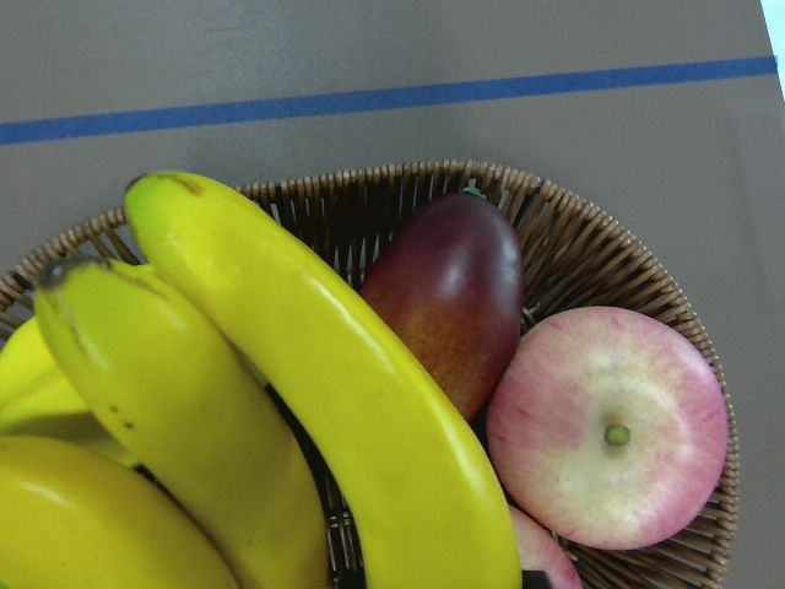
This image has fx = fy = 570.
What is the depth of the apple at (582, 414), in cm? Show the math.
Real span ≈ 7.7 cm
Endpoints: (503, 375), (716, 482)
Apparent span = √((716 - 503)² + (482 - 375)²) = 238 px
Depth = focal length · real span / apparent span = 570 · 7.7 / 238 = 18.4 cm
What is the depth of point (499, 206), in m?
0.24
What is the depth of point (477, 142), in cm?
28.0
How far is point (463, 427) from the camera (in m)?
0.12
